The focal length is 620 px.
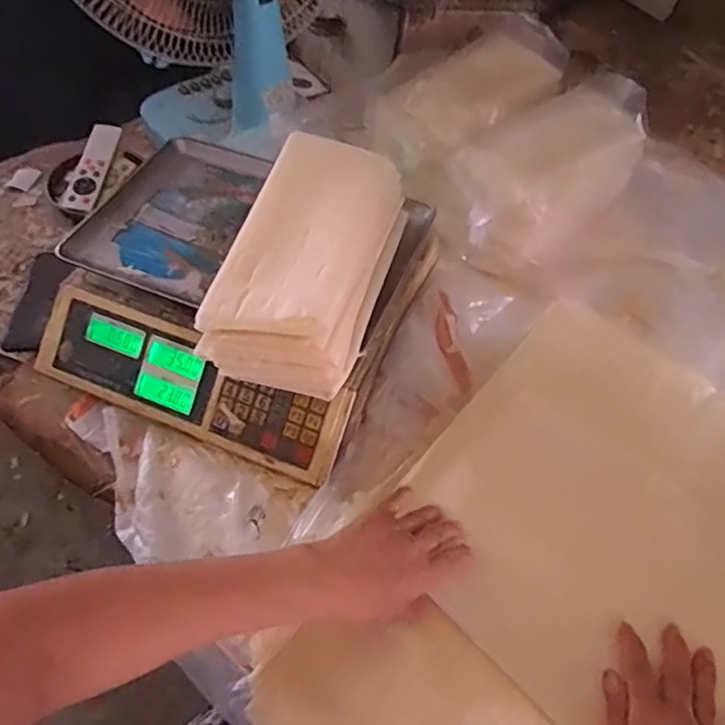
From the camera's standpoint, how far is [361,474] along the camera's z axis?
61.0 centimetres

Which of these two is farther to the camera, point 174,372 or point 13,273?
point 13,273

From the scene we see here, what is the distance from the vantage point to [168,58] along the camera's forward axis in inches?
32.74

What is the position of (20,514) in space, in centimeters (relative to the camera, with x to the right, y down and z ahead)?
(-58.8, 26.2, 107.2)

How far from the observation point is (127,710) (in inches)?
36.44

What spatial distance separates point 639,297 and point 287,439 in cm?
45.0

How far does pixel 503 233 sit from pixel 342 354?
1.009 feet

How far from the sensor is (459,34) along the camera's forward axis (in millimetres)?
898

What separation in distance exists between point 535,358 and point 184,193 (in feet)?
1.418

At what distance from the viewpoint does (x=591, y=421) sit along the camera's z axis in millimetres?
629

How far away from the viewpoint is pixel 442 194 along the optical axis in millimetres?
788

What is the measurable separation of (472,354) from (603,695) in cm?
35.2

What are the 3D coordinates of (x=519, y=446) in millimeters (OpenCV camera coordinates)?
(153, 82, 607)

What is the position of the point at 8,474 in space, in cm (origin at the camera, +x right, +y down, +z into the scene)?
(-61.9, 19.6, 108.9)

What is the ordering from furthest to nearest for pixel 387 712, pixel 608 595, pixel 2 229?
pixel 2 229
pixel 608 595
pixel 387 712

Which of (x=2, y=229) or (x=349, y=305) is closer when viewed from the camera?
(x=349, y=305)

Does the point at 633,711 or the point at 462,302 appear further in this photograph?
the point at 462,302

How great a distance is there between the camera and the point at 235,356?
0.528m

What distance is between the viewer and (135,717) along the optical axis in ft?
3.032

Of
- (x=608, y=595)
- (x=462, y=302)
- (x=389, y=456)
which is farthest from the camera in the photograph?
(x=462, y=302)

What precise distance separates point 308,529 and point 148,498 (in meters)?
0.155

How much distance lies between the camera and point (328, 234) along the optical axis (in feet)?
1.765

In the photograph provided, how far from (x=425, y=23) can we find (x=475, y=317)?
1.513 ft
